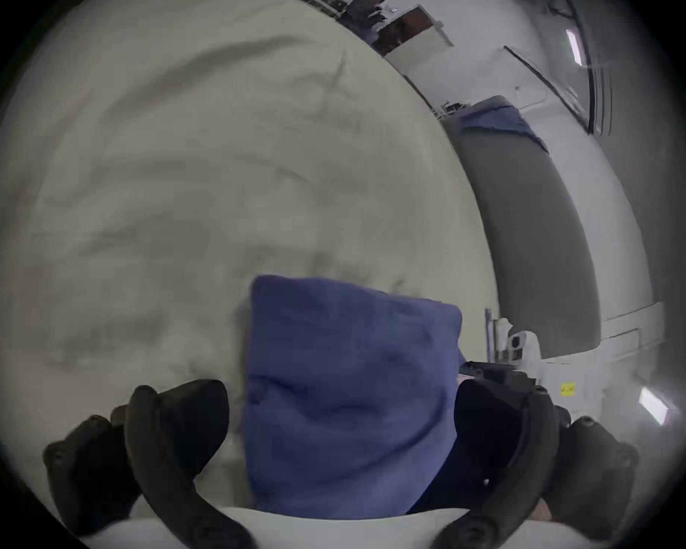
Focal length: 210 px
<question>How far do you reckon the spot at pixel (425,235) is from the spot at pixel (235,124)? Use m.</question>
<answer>Around 0.240 metres.</answer>
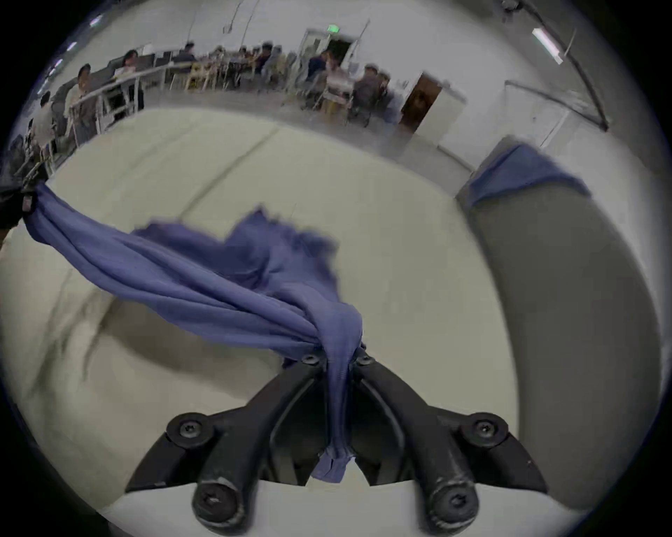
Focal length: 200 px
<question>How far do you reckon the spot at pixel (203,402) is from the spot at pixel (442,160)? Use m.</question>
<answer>Around 6.171 metres.</answer>
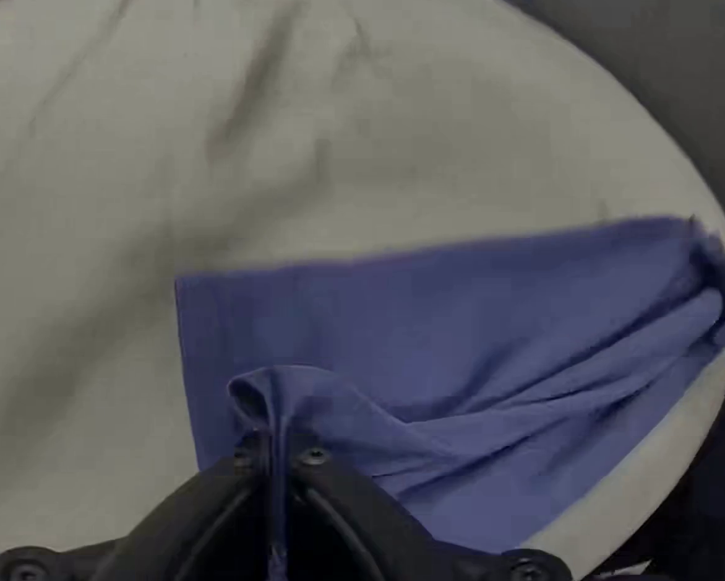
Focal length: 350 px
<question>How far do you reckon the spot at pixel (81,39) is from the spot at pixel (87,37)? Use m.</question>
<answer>Around 0.008 metres.</answer>
